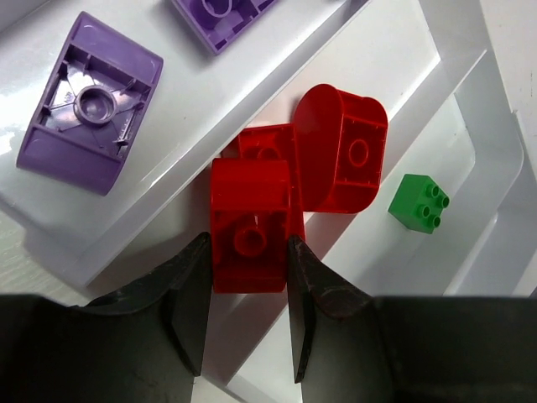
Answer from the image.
The distance from the camera to the red brick at [250, 210] is 13 centimeters.
The gap from the gripper tips to the white tray at [503, 194] is around 22 centimeters.
